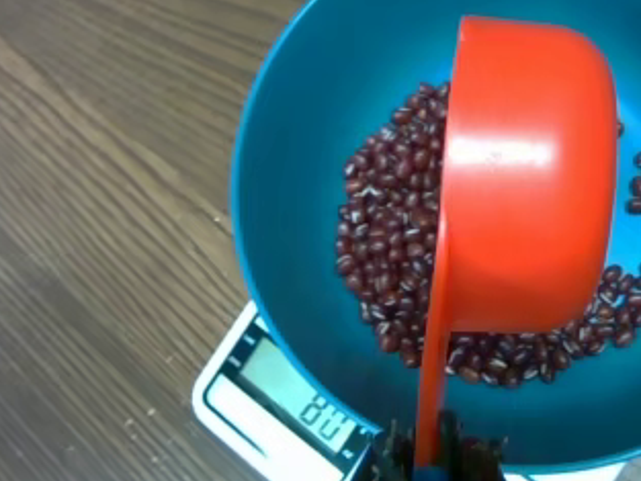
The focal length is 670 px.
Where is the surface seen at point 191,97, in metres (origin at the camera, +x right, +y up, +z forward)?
(-0.061, 0.070, 0.340)

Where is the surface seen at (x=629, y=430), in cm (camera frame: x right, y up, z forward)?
(8.1, -5.1, 16.5)

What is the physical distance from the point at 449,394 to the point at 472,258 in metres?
0.12

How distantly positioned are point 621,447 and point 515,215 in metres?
0.08

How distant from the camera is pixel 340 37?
8.74 inches

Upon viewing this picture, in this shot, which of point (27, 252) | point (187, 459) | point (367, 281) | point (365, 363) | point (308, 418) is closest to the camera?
point (365, 363)

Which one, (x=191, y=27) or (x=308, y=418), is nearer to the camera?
(x=308, y=418)

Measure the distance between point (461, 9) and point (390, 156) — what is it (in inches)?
2.29

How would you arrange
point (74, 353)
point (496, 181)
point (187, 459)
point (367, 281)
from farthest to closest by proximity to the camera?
point (74, 353) > point (187, 459) > point (367, 281) > point (496, 181)

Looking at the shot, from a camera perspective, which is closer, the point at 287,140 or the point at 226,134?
the point at 287,140

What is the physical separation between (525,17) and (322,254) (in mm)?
112

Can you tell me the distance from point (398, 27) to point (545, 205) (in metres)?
0.14

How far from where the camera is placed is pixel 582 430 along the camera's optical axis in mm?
180

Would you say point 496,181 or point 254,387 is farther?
point 254,387

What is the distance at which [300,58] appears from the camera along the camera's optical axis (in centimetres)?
21.5

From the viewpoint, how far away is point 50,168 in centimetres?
35.4

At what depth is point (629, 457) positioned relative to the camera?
0.15 meters

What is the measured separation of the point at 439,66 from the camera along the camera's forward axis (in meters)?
0.25

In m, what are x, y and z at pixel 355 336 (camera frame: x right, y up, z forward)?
(0.012, -0.031, 0.220)

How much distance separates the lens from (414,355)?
221 millimetres

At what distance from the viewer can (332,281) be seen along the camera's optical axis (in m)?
0.23

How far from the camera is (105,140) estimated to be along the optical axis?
1.143ft

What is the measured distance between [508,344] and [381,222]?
2.40 inches
